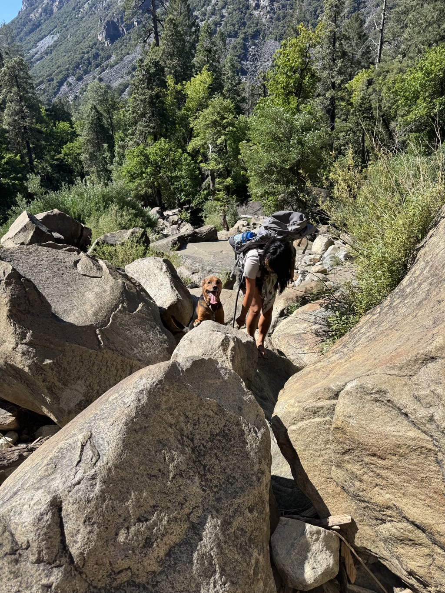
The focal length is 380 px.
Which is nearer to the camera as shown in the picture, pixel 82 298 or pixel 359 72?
pixel 82 298

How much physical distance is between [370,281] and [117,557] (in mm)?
2996

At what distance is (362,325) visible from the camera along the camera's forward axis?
10.7 ft

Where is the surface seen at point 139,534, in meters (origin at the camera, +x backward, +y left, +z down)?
(-1.69, 0.37, 1.06)

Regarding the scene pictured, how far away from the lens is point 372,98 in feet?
81.0

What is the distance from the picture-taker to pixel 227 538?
6.12 feet

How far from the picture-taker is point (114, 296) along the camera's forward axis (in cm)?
399

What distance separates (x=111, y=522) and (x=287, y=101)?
26.2 meters

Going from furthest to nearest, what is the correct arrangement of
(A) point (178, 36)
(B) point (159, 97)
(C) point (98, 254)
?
1. (A) point (178, 36)
2. (B) point (159, 97)
3. (C) point (98, 254)

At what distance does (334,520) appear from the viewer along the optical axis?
226 centimetres

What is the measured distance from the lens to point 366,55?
4122 cm

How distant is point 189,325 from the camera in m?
5.29

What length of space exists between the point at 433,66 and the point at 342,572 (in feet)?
83.9

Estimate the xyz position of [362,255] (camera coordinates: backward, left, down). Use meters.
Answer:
(-4.10, -1.51, -0.44)

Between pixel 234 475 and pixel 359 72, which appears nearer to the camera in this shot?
pixel 234 475

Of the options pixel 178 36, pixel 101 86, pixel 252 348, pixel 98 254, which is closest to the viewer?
pixel 252 348

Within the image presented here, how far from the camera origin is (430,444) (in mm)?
1842

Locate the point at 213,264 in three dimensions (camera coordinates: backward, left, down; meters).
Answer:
(-10.59, 0.26, -0.90)

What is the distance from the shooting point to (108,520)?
5.41 ft

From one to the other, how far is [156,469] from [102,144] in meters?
40.8

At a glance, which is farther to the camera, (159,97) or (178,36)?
(178,36)

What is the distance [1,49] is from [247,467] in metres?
70.6

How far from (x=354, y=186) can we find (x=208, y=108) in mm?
23657
